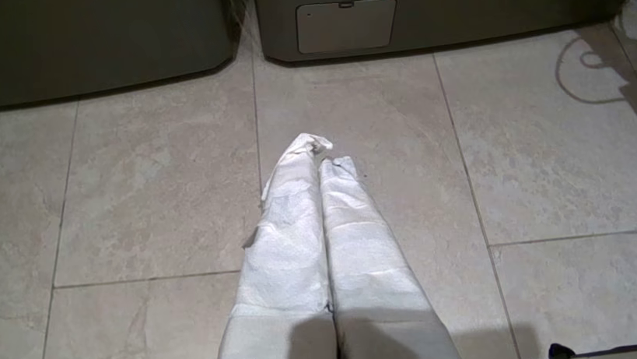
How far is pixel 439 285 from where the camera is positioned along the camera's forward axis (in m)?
0.75

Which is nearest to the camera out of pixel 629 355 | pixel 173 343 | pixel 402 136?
pixel 629 355

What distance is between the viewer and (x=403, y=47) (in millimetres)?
936

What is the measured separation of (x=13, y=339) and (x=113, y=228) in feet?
0.72

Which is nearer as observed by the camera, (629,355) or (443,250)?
(629,355)

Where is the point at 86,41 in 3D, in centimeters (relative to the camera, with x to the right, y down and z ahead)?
(-38.1, -22.7, 79.5)

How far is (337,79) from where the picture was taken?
0.94 metres

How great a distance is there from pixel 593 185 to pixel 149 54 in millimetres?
761

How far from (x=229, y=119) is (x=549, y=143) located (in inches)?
21.40

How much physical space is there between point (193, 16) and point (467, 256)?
0.58 metres

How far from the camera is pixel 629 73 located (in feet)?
3.08

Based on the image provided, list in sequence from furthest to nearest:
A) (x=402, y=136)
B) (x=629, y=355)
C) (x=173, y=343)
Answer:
(x=402, y=136) > (x=173, y=343) > (x=629, y=355)

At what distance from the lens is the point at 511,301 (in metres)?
0.74

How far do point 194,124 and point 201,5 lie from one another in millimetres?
204

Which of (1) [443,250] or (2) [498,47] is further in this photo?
(2) [498,47]

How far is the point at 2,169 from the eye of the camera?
0.84 metres

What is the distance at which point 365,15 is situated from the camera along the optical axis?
2.808ft

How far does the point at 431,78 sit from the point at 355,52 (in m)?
0.15

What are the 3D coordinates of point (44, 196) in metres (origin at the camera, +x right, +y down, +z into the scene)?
(-0.470, 0.028, 0.816)

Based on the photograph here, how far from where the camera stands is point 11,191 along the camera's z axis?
819mm

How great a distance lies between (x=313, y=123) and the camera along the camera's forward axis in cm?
89.4

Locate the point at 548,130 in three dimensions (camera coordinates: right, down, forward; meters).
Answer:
(0.383, -0.082, 0.883)
